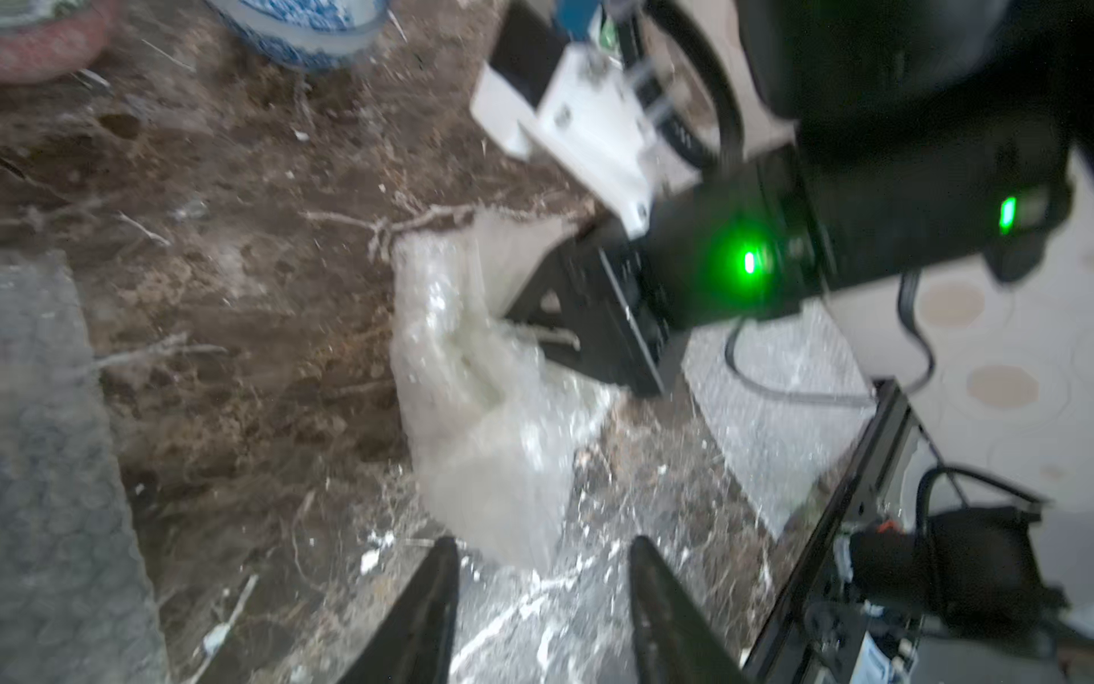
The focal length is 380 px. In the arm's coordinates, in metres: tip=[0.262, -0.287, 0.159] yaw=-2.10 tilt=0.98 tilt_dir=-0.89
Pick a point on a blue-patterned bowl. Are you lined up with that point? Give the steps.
Blue-patterned bowl: pixel (309, 34)
Spot straight below the gripper: (419, 540)
Gap right in the image ~ -0.106 m
Gap up in the image ~ 0.249 m
Image right, in the arm's axes = (cos(yaw), sin(yaw)) = (cos(-2.10), sin(-2.10)) = (-0.505, -0.863)
Image up, in the arm's axes = (-sin(yaw), cos(yaw)) = (0.863, -0.505)
Move = gap right * image right + gap up * image up = -0.106 * (-0.505, -0.863) + 0.249 * (0.863, -0.505) = (0.268, -0.034) m
Target = tip + move = (0.262, -0.287) + (0.268, -0.034) = (0.530, -0.321) m
Length of the move = sqrt(0.268**2 + (-0.034)**2) = 0.270 m
Lined up (within 0.02 m)? 0.270 >= 0.02, so no
